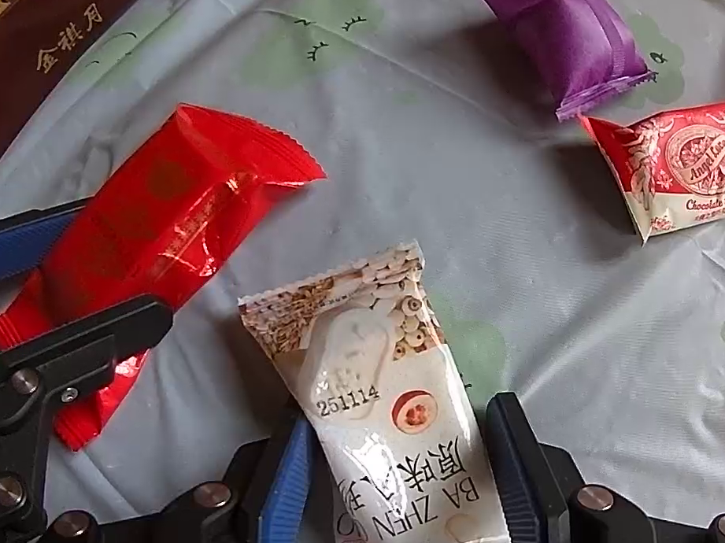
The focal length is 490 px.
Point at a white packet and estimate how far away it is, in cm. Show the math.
Location: (354, 340)
Edges: (321, 445), (467, 397)
Size in pixels = sqrt((467 - 321)**2 + (445 - 397)**2) = 154 px
Physical size ~ 3.5 cm
Depth = focal length * physical size / size in pixels = 490 * 3.5 / 154 = 11.1 cm
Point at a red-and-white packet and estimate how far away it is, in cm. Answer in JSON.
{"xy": [686, 166], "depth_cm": 13.4}
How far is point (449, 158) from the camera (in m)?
0.150
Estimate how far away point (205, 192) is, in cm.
12.2
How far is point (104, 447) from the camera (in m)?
0.115
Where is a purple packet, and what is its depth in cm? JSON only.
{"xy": [577, 42], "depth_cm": 13.9}
